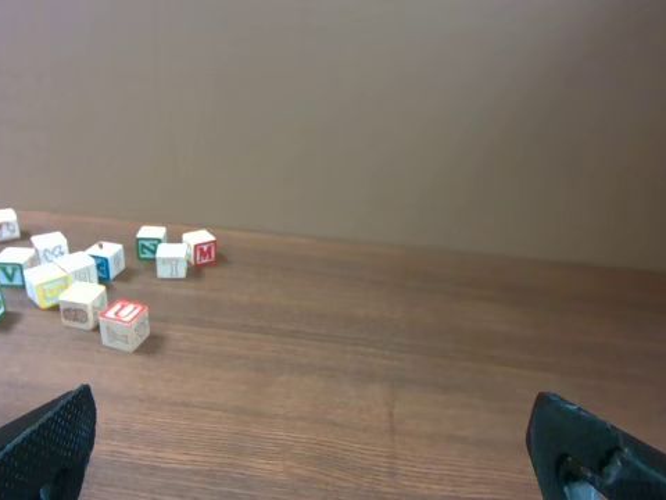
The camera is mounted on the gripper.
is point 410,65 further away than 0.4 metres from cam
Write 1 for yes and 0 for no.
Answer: 1
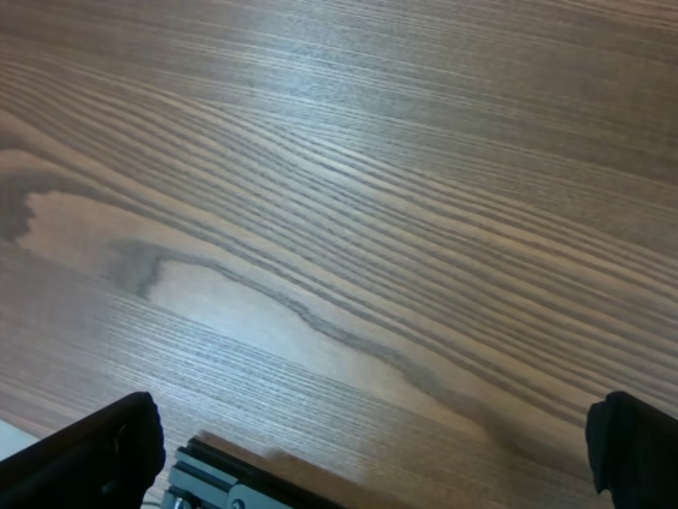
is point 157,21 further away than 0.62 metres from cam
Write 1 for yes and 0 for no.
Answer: 0
